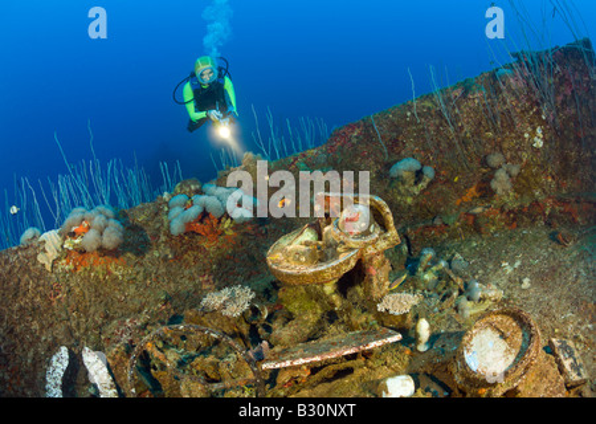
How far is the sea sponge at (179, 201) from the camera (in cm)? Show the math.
Edges: (168, 202), (188, 200)
True size ≈ 36.5 cm
Size in the image = sqrt((188 - 168)^2 + (202 - 200)^2) = 20 px
Focal length ≈ 330 px
Distance from the camera = focal length * true size / size in the image = 330 * 36.5 / 20 = 602.2 cm
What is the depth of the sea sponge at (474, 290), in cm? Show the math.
Edges: (473, 279), (473, 301)
True size ≈ 27.8 cm
Size in the image = 301 - 279 = 22 px
Distance from the camera = focal length * true size / size in the image = 330 * 27.8 / 22 = 417.0 cm
